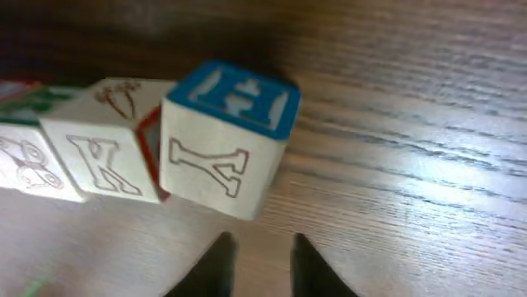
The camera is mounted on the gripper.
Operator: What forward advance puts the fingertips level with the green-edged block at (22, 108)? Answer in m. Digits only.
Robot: 0.010
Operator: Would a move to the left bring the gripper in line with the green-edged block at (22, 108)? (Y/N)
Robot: Y
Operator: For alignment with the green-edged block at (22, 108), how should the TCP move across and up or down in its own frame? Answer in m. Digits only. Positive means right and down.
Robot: [-0.076, -0.047]
